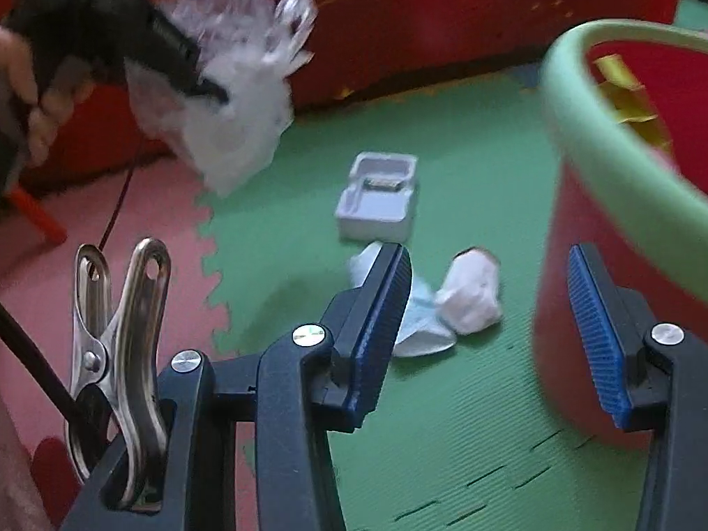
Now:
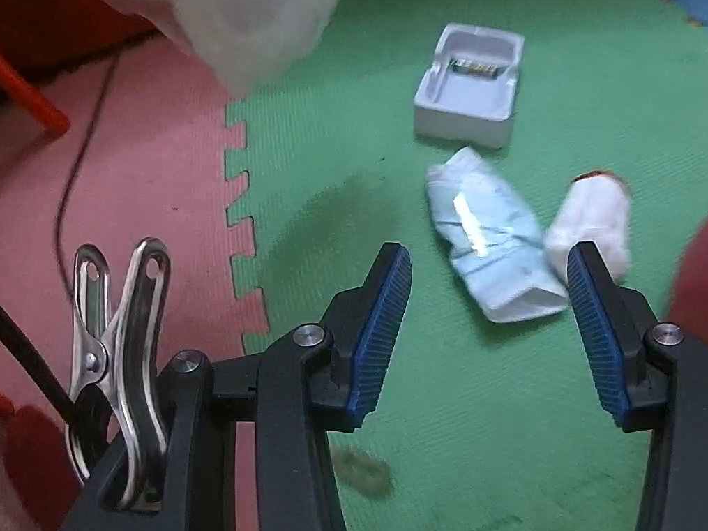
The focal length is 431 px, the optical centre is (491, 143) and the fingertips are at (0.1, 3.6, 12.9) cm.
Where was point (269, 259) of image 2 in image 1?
[241, 333]
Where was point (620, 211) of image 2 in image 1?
[489, 274]
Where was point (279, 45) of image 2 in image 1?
[248, 160]
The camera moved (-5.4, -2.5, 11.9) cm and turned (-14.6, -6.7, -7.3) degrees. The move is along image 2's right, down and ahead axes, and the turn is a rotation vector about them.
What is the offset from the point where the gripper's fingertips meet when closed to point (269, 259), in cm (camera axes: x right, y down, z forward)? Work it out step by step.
In image 1: (241, 333)
Lens distortion: too large to triangulate
Depth ~ 26.1 cm
Right of the camera ~ -15.4 cm
Down from the camera ~ 8.1 cm
Offset = (right, down, depth) - fingertips = (-15.4, 8.1, 26.1) - (0.1, 3.6, 12.9) = (-15.5, 4.5, 13.2) cm
Between the fingers? no
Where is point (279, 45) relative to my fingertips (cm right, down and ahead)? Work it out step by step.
In image 1: (248, 160)
Lens distortion: too large to triangulate
Depth ~ 20.4 cm
Right of the camera ~ -11.3 cm
Down from the camera ~ -5.2 cm
Offset = (right, down, depth) - fingertips = (-11.3, -5.2, 20.4) - (0.1, 3.6, 12.9) = (-11.4, -8.8, 7.5) cm
Between the fingers? no
